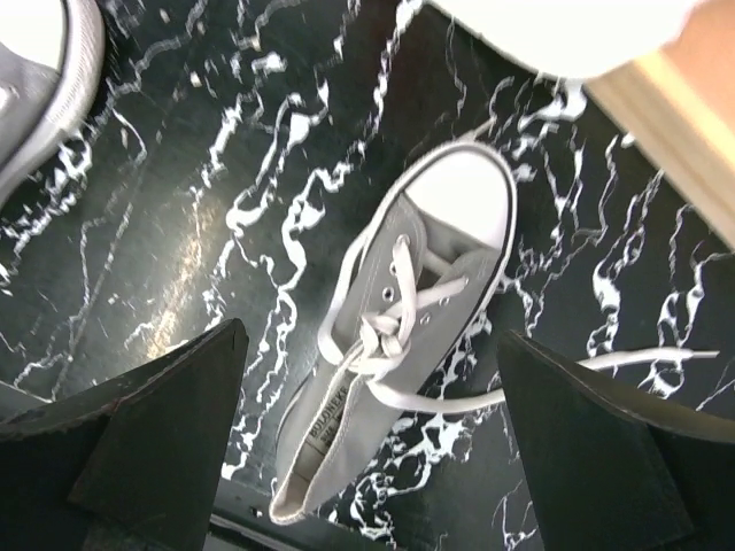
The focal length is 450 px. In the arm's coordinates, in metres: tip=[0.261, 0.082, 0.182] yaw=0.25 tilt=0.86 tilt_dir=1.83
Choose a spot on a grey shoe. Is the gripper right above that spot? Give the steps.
Grey shoe: at (425, 266)
Going straight down, the gripper lands at: (371, 313)
Error right in the picture ≈ 0.031 m
Error up in the picture ≈ 0.026 m
Picture right, in the arm's axes = (cos(yaw), sin(yaw)) = (cos(0.25), sin(0.25)) = (0.969, 0.247)
Picture up, in the arm's axes = (-sin(yaw), cos(yaw)) = (-0.247, 0.969)
Move = error right * picture right + error up * picture up = 0.031 * (0.969, 0.247) + 0.026 * (-0.247, 0.969) = (0.024, 0.033) m
Target = tip + move = (0.261, 0.082) + (0.024, 0.033) = (0.285, 0.115) m
Distance to move = sqrt(0.024^2 + 0.033^2) = 0.041 m
Lined up (within 0.02 m)? 0.041 >= 0.02, so no
